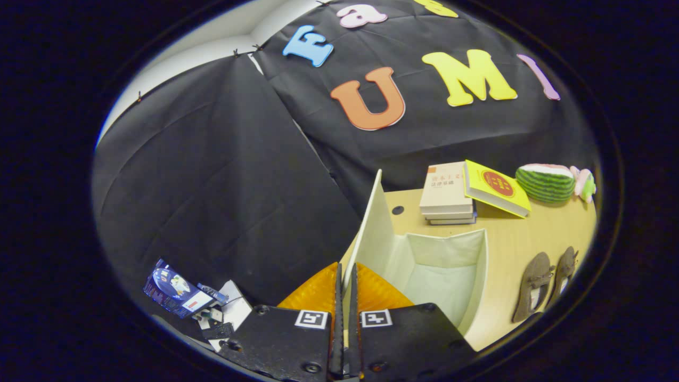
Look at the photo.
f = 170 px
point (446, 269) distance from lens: 34.5 centimeters.
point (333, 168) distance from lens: 100.0 centimeters.
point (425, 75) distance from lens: 45.6 centimeters.
